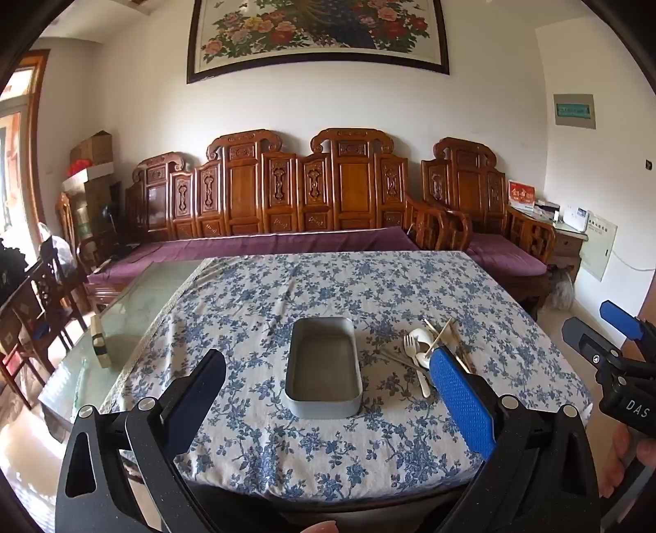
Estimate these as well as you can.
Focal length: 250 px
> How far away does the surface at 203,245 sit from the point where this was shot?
I'd say 140.6 cm.
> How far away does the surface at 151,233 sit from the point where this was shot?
I'd say 153.9 cm.
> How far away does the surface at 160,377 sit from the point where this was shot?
I'd say 41.8 cm.
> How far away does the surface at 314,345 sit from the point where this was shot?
I'd say 52.4 cm.
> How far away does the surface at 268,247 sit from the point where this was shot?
I'd say 132.6 cm.
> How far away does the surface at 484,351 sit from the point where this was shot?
I'd say 47.0 cm.
